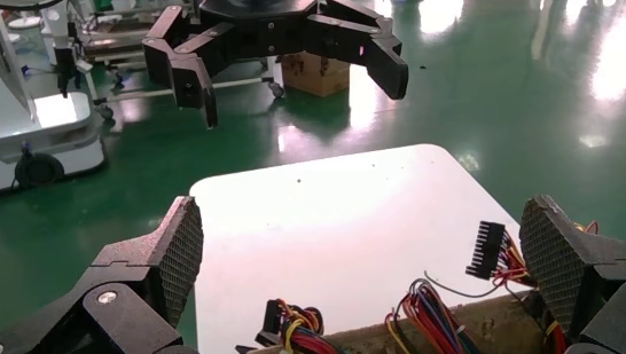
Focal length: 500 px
closer one? the point at (112, 0) / the point at (545, 337)
Answer in a sentence.
The point at (545, 337) is nearer.
For my depth test, please say which of the point at (540, 128) and the point at (126, 40) is the farther object. Tell me briefly.
The point at (126, 40), by depth.
Could you tell me how far apart the point at (112, 0) and the point at (540, 128) really are? Tell me briefly.
approx 3.04 m
So how far away from us is the point at (13, 113) in this picture? Tell me briefly.
Maybe 2.12 m.
